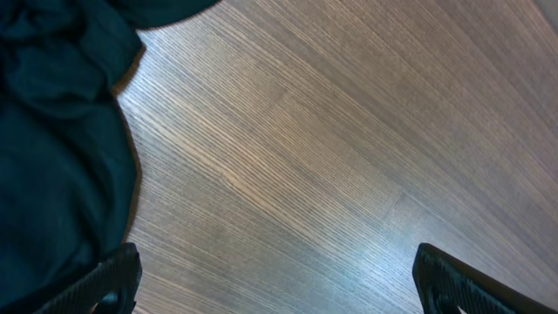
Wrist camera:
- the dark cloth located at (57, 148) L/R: Left.
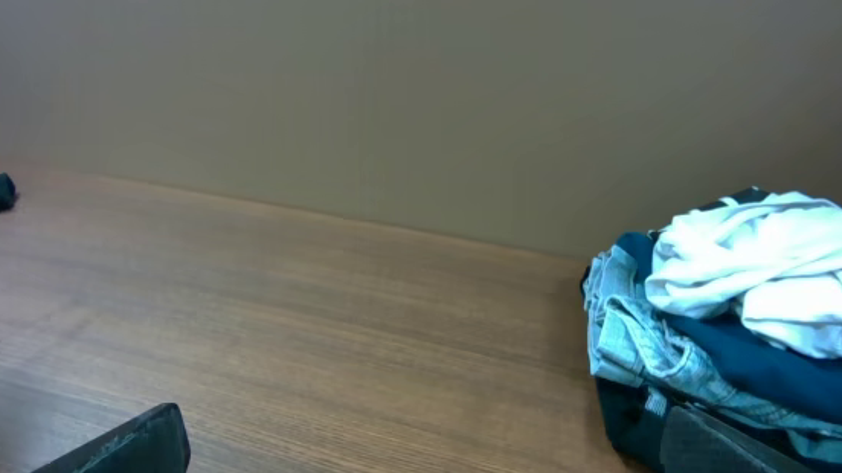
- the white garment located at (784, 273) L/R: Right.
